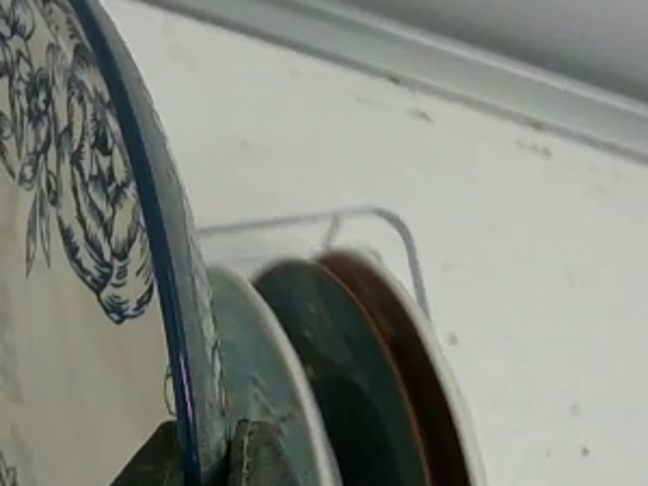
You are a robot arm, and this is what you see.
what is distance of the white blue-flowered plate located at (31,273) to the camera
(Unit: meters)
Around 0.218 m.
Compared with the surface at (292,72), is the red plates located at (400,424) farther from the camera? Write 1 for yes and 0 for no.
0
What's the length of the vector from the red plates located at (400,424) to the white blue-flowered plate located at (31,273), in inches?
Around 5.3 in.
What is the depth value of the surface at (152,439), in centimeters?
Around 12.6 cm.
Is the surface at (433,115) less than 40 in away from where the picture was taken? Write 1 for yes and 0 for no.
1
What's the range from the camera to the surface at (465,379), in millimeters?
Around 523 mm.
